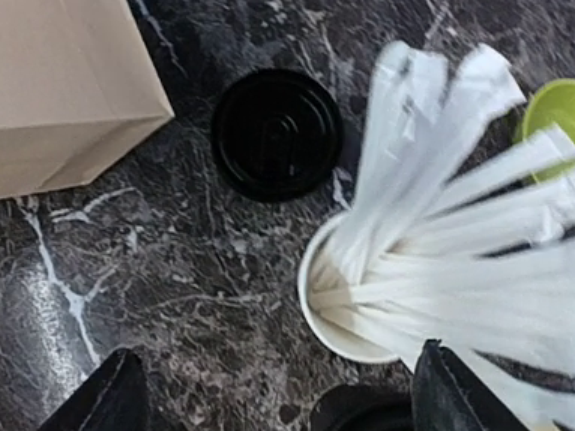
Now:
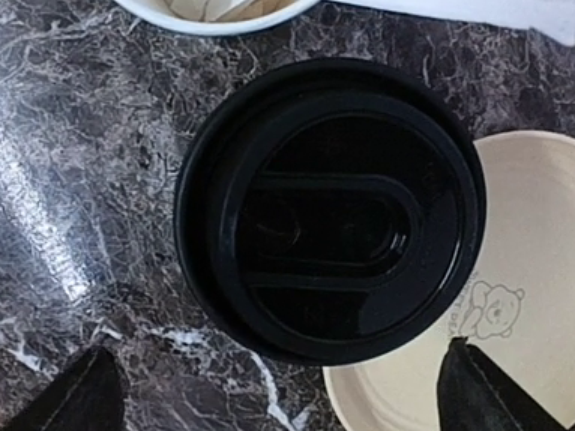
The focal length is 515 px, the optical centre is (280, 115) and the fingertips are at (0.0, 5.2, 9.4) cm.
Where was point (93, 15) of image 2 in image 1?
[248, 294]
